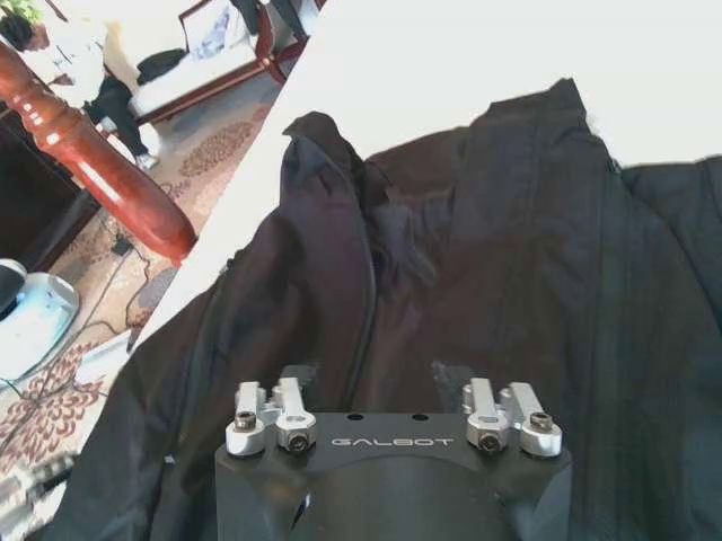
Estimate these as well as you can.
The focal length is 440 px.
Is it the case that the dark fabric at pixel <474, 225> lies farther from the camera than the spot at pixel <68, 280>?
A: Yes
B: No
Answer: B
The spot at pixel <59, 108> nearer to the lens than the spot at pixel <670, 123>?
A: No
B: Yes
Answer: A
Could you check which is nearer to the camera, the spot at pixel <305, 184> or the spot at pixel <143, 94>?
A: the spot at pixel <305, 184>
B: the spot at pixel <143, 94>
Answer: A
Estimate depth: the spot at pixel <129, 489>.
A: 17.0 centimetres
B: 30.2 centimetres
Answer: B
